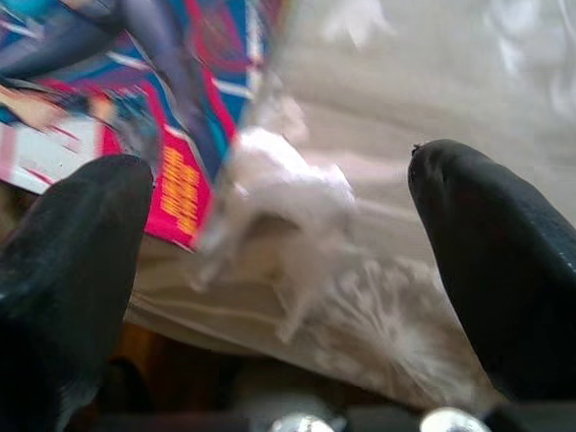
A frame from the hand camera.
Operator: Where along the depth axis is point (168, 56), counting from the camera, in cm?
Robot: 16.8 centimetres
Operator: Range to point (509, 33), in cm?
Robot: 17.7 centimetres
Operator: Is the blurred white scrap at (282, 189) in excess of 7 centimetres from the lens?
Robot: Yes
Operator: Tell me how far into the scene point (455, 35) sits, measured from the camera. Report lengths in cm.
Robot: 17.7 centimetres
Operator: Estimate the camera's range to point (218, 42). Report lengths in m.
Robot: 0.168 metres
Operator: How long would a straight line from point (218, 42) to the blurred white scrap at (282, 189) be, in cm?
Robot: 7.0 centimetres
